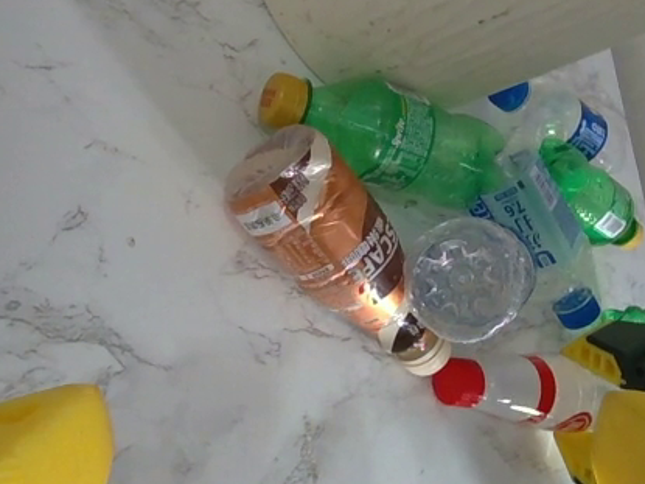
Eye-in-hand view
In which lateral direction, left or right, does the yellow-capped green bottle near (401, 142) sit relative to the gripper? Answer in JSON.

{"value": "right"}

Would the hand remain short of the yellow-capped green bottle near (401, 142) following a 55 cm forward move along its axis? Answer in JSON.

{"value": false}

